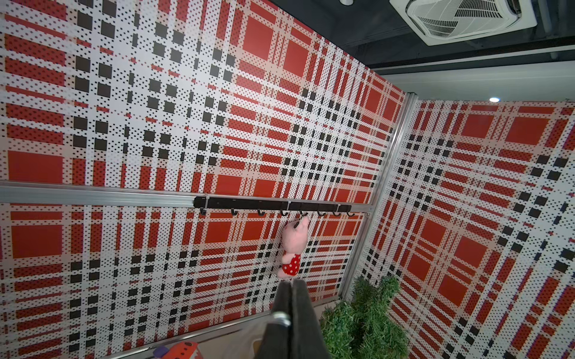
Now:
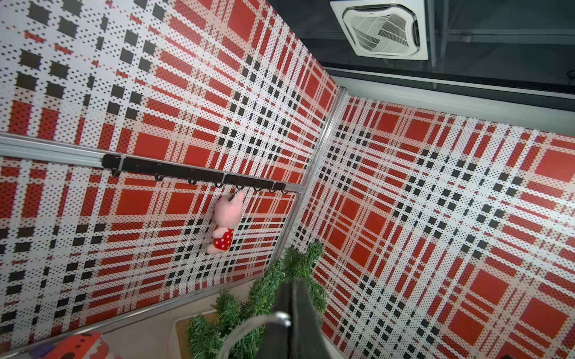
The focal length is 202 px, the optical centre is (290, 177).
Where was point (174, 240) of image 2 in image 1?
[249, 263]
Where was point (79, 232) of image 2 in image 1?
[181, 258]
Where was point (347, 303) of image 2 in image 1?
[439, 349]
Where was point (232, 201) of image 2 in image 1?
[297, 228]
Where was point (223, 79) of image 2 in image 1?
[282, 116]
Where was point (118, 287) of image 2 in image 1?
[209, 302]
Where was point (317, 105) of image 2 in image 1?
[381, 118]
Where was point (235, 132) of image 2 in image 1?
[296, 161]
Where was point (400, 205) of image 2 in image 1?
[507, 230]
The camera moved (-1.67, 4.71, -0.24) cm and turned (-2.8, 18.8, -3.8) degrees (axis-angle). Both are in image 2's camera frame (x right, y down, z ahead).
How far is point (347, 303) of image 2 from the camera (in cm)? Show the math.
In image 1: (439, 349)
Lens distortion: small, but non-square pixels can throw off triangulation
Estimated depth ≈ 85.3 cm
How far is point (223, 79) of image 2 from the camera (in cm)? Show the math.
In image 1: (282, 116)
Lens distortion: small, but non-square pixels can throw off triangulation
Estimated depth ≈ 55.1 cm
